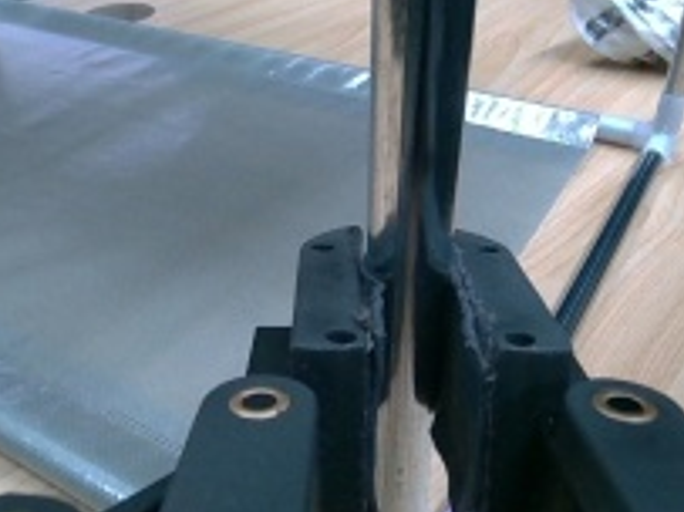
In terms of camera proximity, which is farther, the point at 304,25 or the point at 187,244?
the point at 304,25

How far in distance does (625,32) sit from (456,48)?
1.181 ft

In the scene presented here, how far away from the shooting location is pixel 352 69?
40.8cm

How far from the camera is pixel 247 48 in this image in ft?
1.407

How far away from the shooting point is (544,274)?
25.7 cm

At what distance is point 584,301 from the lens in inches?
9.68

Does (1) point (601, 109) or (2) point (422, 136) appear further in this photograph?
(1) point (601, 109)

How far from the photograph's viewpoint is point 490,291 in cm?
9.0

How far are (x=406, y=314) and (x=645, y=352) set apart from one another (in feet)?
0.525

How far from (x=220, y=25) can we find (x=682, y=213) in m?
0.321

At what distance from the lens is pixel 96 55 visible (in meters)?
0.444

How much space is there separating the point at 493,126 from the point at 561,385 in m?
0.291

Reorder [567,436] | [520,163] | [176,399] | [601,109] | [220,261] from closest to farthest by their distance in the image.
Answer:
[567,436], [176,399], [220,261], [520,163], [601,109]

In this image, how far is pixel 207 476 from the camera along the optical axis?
0.200 ft

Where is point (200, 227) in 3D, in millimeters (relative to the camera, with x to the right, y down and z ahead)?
(-56, -11, 286)

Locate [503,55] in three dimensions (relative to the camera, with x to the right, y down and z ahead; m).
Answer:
(0.095, -0.118, 0.431)

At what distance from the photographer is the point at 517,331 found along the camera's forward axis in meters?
0.080

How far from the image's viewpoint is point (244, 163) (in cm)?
32.9

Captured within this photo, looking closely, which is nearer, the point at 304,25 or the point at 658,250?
the point at 658,250

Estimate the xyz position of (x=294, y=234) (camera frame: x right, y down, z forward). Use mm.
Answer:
(-18, -8, 281)

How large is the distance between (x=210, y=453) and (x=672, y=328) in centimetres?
20.7

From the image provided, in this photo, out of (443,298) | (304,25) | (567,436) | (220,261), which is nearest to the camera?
(567,436)
